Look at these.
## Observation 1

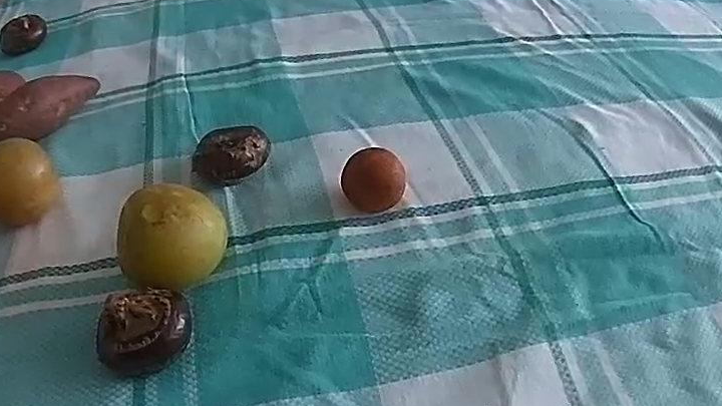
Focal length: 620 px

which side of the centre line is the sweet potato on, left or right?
left
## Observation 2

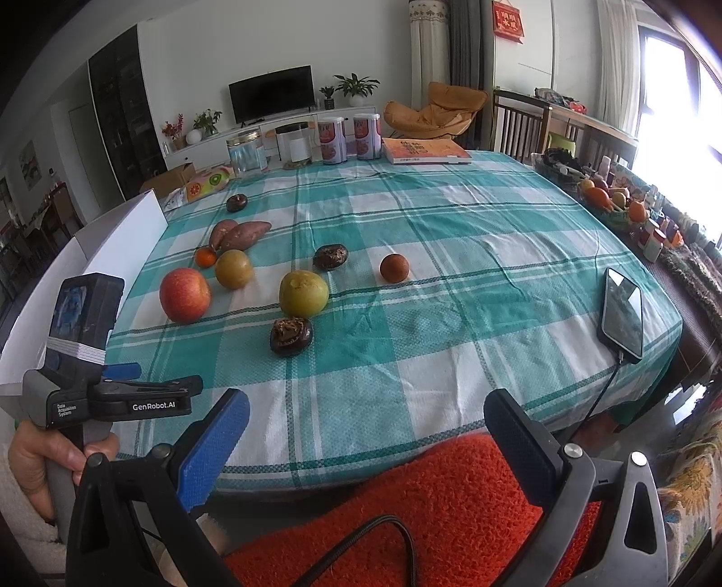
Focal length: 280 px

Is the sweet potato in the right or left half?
left
